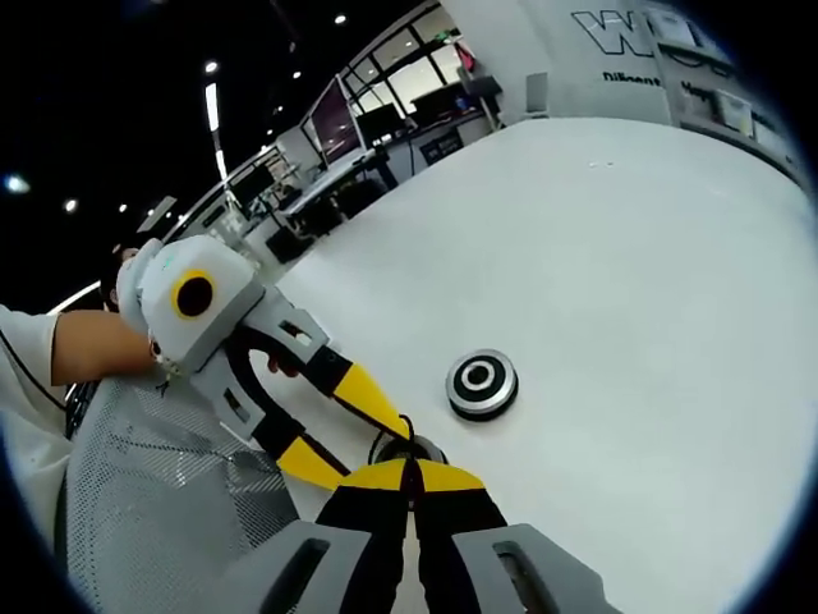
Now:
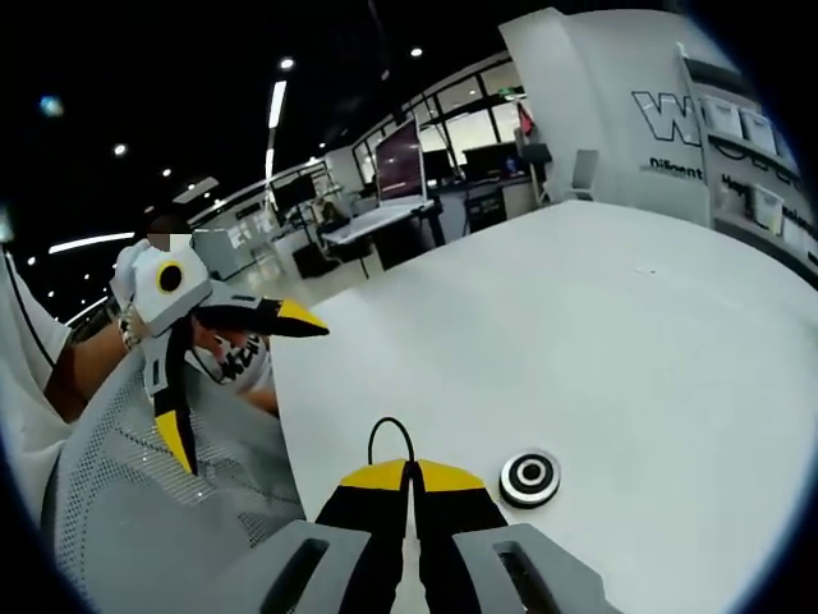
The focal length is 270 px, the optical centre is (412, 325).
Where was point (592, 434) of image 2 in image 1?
[555, 326]
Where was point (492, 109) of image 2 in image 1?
[432, 55]
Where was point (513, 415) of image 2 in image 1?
[463, 322]
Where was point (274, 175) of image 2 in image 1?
[229, 175]
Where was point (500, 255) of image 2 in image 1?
[449, 182]
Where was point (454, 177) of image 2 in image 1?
[406, 127]
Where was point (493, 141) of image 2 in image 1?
[439, 85]
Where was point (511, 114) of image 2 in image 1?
[453, 56]
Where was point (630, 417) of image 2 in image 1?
[600, 303]
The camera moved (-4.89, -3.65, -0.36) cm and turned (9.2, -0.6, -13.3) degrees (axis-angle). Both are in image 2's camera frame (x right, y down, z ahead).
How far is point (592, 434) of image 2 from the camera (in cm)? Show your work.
Same point in image 1: (555, 326)
Lens distortion: too large to triangulate
Depth by eye ≈ 17.0 cm
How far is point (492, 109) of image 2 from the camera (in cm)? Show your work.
Same point in image 1: (432, 55)
Lens distortion: too large to triangulate
Depth by eye ≈ 229.5 cm
